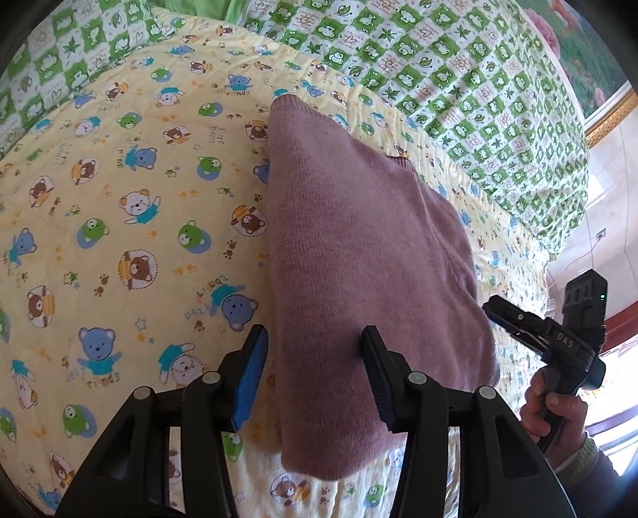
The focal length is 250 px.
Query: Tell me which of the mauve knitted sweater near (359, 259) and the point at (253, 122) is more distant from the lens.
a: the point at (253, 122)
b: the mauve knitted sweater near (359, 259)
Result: a
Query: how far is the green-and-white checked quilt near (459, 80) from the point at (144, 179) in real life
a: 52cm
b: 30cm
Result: a
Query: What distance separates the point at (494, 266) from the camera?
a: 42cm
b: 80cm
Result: a
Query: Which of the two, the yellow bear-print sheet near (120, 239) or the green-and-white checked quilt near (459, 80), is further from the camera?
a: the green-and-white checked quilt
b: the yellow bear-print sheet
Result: a
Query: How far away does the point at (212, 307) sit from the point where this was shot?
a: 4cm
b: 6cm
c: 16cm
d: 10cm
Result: c
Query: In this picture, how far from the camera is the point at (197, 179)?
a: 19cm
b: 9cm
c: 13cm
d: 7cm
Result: a
